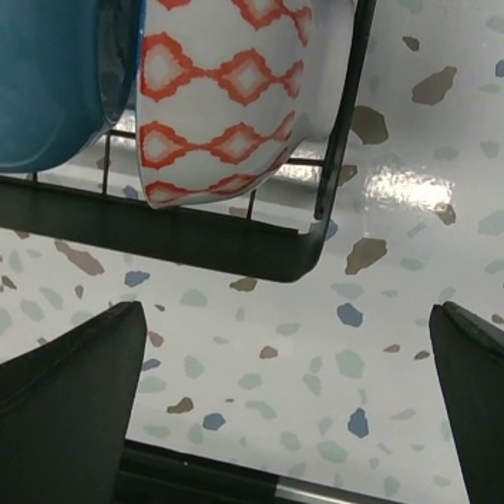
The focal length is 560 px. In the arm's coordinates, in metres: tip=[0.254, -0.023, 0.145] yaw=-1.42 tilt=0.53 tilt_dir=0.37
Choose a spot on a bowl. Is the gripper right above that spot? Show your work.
Bowl: pixel (245, 32)
Going straight down, the gripper lands at: (320, 195)
Error right in the picture ≈ -0.014 m
Error up in the picture ≈ 0.071 m
Picture right, in the arm's axes = (cos(yaw), sin(yaw)) = (cos(-1.42), sin(-1.42)) = (0.150, -0.989)
Picture up, in the arm's axes = (-sin(yaw), cos(yaw)) = (0.989, 0.150)
Move = error right * picture right + error up * picture up = -0.014 * (0.150, -0.989) + 0.071 * (0.989, 0.150) = (0.068, 0.024) m
Target = tip + move = (0.254, -0.023) + (0.068, 0.024) = (0.322, 0.001) m
Distance to move = sqrt(0.068^2 + 0.024^2) = 0.072 m
Lined up (within 0.02 m)? 0.072 >= 0.02, so no
